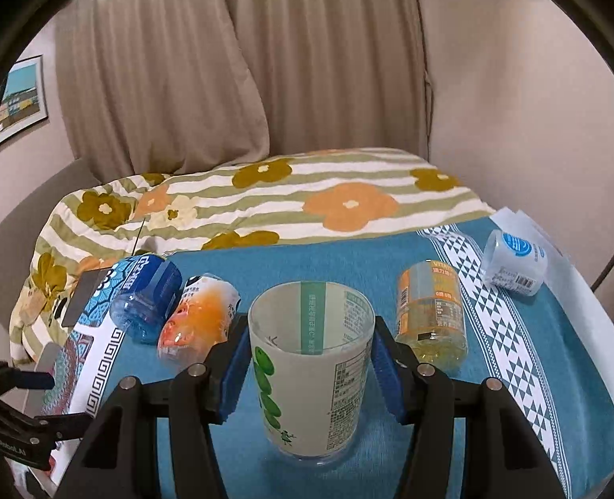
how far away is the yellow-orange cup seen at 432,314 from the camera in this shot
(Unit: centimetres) 15 cm
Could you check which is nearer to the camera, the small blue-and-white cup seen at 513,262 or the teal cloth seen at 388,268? the small blue-and-white cup
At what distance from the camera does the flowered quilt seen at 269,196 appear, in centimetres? 85 cm
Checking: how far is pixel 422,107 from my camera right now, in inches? 42 in
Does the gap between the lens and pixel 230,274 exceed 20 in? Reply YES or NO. NO
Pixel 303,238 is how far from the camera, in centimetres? 65 cm
